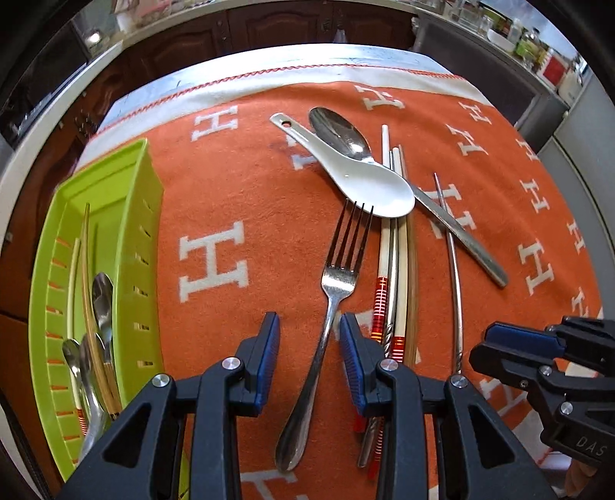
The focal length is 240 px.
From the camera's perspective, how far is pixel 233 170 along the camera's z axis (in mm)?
165

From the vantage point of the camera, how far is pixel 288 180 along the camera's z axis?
0.161 metres

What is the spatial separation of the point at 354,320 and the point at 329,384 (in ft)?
0.130

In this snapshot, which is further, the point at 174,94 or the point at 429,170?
the point at 174,94

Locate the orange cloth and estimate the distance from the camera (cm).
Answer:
[231,184], 16.0 cm

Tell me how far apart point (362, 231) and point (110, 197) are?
210mm

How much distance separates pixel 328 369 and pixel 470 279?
0.113m

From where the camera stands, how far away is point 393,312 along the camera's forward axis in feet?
0.410

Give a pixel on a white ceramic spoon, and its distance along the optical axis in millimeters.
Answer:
[364, 184], 150 millimeters

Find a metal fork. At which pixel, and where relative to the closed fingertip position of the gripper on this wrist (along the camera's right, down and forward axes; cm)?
(337, 269), offset (1.8, -3.0, 0.7)

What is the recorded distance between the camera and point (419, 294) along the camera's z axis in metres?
0.133

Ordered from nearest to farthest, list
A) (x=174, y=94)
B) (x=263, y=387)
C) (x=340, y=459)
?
(x=263, y=387) < (x=340, y=459) < (x=174, y=94)

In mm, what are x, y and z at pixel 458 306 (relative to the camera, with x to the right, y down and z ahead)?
(97, 29, 127)

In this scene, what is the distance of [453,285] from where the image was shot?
13.3 cm

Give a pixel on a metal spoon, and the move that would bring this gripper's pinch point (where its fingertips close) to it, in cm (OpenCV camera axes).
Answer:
[341,134], offset (2.7, -13.1, 3.0)

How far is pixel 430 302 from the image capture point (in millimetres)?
131

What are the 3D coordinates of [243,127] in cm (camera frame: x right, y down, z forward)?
(-5.7, -12.1, 18.5)

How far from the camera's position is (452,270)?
0.448 ft

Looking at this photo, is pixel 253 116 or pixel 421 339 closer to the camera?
pixel 421 339

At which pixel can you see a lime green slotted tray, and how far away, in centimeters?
(147, 230), 12.9 centimeters

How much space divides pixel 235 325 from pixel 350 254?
0.260ft

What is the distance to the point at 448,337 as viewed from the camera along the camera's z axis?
0.401 ft
